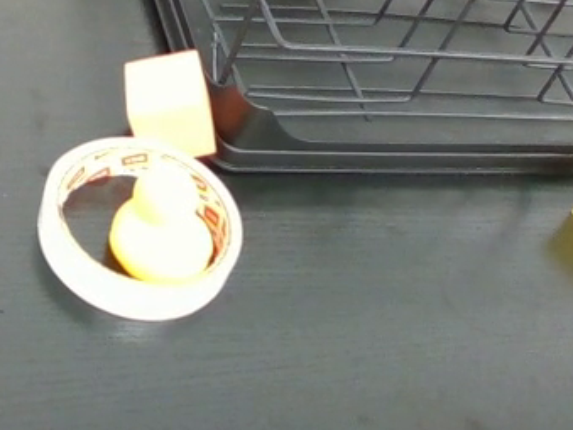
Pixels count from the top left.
Edge to edge, the white tape roll at pixel x=100, y=159 spans 94 mm.
